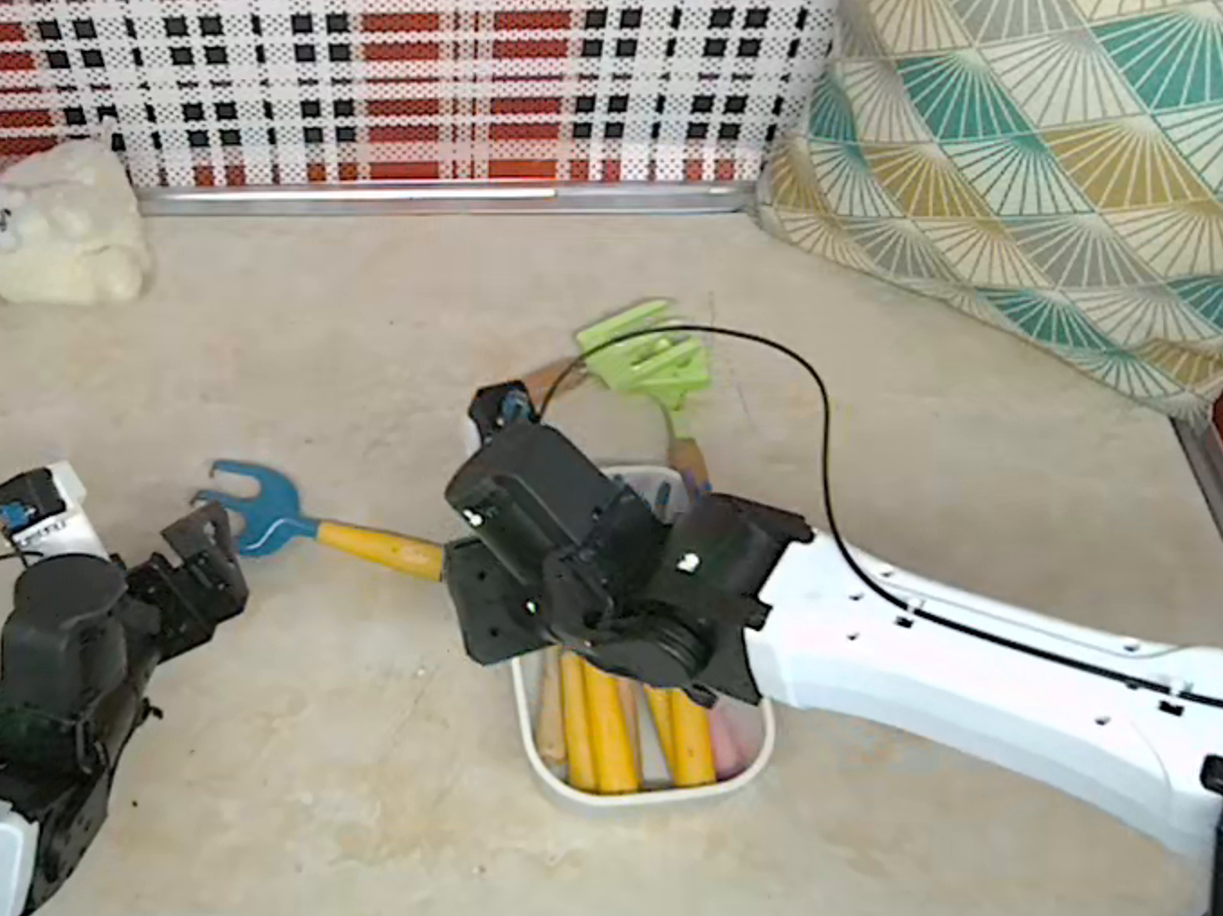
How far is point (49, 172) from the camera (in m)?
1.123
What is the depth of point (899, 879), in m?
0.857
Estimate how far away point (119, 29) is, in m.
1.152
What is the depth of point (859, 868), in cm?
85.6
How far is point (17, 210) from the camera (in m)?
1.076
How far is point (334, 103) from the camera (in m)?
1.228
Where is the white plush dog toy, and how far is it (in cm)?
(65, 222), 106.7 cm
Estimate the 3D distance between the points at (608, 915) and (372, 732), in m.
0.195
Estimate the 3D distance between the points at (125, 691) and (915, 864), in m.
0.519
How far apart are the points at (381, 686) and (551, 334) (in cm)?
35.2
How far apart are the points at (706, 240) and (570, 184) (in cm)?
14.7
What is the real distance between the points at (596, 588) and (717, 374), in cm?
53.0
